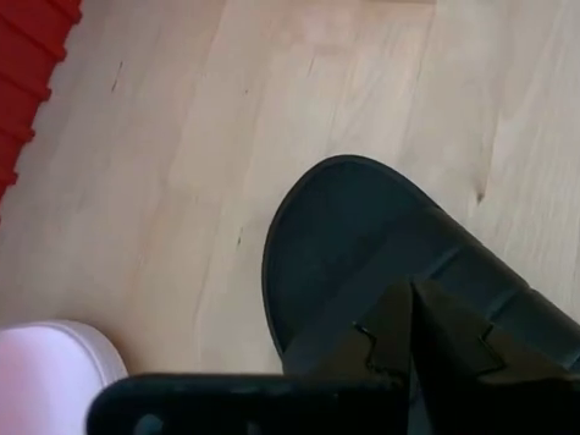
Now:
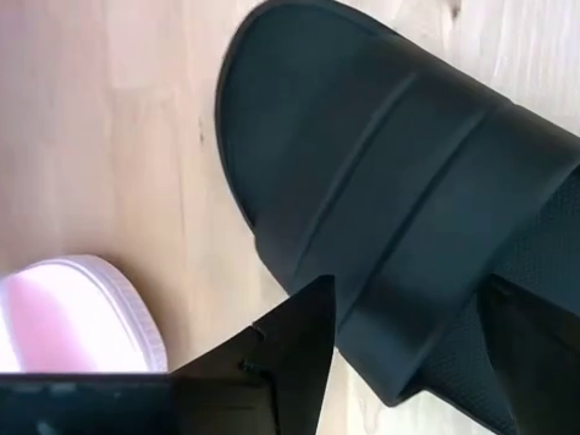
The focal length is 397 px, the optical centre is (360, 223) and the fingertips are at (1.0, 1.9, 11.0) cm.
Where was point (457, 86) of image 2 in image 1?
[491, 264]
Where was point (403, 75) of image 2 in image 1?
[450, 245]
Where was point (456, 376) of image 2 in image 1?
out of view
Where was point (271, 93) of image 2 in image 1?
[322, 226]
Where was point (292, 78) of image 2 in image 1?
[342, 219]
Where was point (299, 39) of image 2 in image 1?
[355, 191]
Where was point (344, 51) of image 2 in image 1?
[391, 209]
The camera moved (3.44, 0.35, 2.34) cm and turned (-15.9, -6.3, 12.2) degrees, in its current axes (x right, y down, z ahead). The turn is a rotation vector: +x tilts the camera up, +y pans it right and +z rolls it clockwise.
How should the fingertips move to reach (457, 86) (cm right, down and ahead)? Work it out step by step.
Match in image 1: (491, 264)
Lens distortion: small
Corrected for the turn = (491, 264) rotated by (15.9, 6.3, -12.2) degrees = (539, 117)
Disparity in x = 539 - 457 = 82 px
Pixels from centre = 539 - 360 = 179 px
Depth = (focal length * move right - pixels from centre * move ahead) / disparity = (397 * 3.44 - 179 * 2.34) / 82 = (1365.68 - 418.86) / 82 = 946.82 / 82 = 11.5 cm
Right of the camera = (x - centre x) * depth / focal length = (457 - 360) * 11.5 / 397 = 2.8 cm
Down from the camera = (y - centre y) * depth / focal length = (86 - 223) * 11.5 / 397 = -4.0 cm
Offset = (right, down, depth) - fingertips = (2.8, -4.0, 11.5) - (1.0, 1.9, 11.0) = (1.8, -5.9, 0.5) cm
Between the fingers? no
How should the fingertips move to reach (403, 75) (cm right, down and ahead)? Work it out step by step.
Match in image 1: (450, 245)
Lens distortion: small
Corrected for the turn = (450, 245) rotated by (15.9, 6.3, -12.2) degrees = (491, 107)
Disparity in x = 491 - 403 = 88 px
Pixels from centre = 491 - 360 = 131 px
Depth = (focal length * move right - pixels from centre * move ahead) / disparity = (397 * 3.44 - 131 * 2.34) / 88 = (1365.68 - 306.54) / 88 = 1059.14 / 88 = 12.0 cm
Right of the camera = (x - centre x) * depth / focal length = (403 - 360) * 12.0 / 397 = 1.3 cm
Down from the camera = (y - centre y) * depth / focal length = (75 - 223) * 12.0 / 397 = -4.5 cm
Offset = (right, down, depth) - fingertips = (1.3, -4.5, 12.0) - (1.0, 1.9, 11.0) = (0.3, -6.4, 1.0) cm
Between the fingers? no
